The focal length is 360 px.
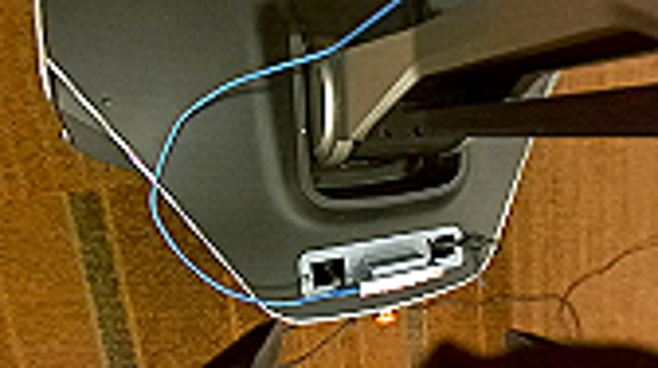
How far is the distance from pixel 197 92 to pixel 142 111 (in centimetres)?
5.5

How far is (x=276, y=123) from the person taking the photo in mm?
376

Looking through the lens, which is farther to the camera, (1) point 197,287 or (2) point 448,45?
(1) point 197,287

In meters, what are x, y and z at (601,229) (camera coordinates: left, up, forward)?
(-0.822, -0.135, 1.072)

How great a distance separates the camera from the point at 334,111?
0.321 metres

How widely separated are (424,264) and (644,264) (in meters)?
1.137

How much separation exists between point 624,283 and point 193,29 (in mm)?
1383

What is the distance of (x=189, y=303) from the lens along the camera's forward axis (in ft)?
2.315

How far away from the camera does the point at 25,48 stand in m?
0.568

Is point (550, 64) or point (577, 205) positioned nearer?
point (550, 64)

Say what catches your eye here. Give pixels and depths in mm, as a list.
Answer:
- brown floor [589, 225]: 1058 mm

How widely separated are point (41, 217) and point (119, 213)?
0.118 m

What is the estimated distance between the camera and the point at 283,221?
15.48 inches

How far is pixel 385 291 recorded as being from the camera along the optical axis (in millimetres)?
445

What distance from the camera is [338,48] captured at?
0.336 m

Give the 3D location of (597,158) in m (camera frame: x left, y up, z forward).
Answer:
(-0.791, 0.076, 1.047)

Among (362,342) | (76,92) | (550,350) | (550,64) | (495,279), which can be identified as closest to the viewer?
(550,350)

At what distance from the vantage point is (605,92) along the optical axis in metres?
0.146
